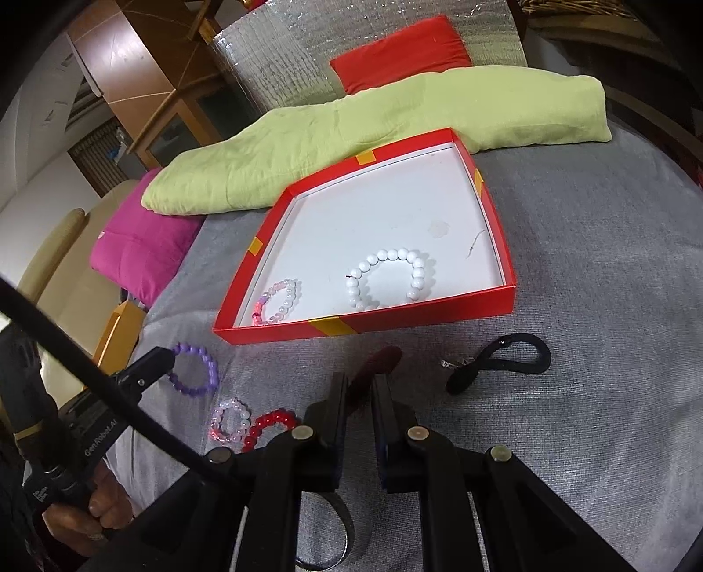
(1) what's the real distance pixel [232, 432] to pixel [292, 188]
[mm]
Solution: 350 millimeters
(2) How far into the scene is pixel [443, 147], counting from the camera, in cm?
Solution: 29.6 centimeters
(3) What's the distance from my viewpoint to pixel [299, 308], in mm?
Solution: 241 millimeters
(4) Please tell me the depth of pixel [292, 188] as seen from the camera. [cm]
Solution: 38.6 centimeters
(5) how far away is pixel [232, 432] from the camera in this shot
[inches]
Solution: 7.7 inches
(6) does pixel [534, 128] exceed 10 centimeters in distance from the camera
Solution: yes
